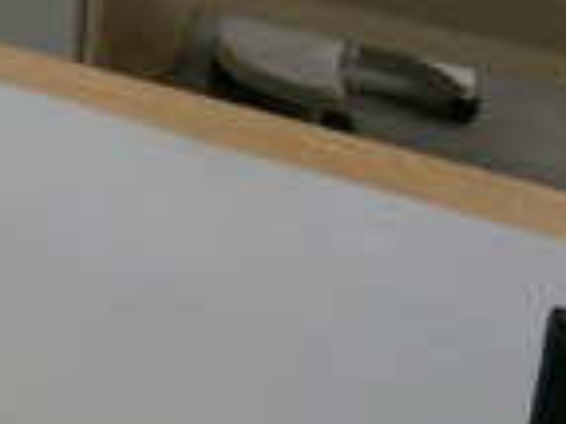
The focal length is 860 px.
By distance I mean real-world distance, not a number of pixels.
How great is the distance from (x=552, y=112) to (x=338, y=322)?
195.4 centimetres

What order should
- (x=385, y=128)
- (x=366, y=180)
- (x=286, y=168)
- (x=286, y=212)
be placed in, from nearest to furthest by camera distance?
(x=286, y=212), (x=286, y=168), (x=366, y=180), (x=385, y=128)

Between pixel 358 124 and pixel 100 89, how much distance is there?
144.5 cm

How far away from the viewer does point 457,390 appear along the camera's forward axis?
319 millimetres

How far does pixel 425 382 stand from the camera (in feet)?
1.047

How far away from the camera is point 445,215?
424 millimetres

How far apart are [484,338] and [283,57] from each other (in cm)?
164.1

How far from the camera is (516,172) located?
74.36 inches

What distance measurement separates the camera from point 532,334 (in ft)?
1.174

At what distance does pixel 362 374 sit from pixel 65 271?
0.117m

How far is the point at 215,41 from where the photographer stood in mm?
1992

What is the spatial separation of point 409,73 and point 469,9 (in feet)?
2.144

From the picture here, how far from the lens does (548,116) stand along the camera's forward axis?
2158 mm

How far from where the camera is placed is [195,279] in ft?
1.124

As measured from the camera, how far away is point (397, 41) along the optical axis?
57.96 inches

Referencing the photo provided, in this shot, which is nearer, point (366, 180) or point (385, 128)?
point (366, 180)

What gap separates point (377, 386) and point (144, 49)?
161.0 cm

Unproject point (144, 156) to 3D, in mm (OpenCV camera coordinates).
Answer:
(-68, -27, 420)

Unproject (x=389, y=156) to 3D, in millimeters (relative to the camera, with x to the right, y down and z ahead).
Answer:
(55, -30, 515)

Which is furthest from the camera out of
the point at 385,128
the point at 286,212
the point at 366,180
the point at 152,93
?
the point at 385,128

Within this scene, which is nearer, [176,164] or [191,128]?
[176,164]

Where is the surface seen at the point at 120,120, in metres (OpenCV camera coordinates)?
(-0.084, -0.048, 0.447)
